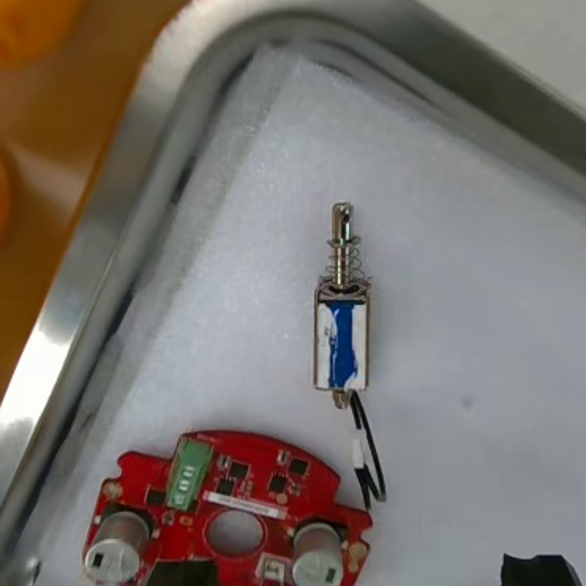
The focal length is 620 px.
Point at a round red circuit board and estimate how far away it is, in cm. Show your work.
Position in the image: (221, 537)
Edges: (98, 496), (352, 582)
Apparent size = sqrt((352 - 98)^2 + (582 - 496)^2) = 268 px
Actual size: about 9.1 cm
Distance = focal length * actual size / apparent size = 620 * 9.1 / 268 = 21.1 cm
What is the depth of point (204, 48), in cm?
12.9
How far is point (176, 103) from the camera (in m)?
0.134
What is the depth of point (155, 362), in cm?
18.8
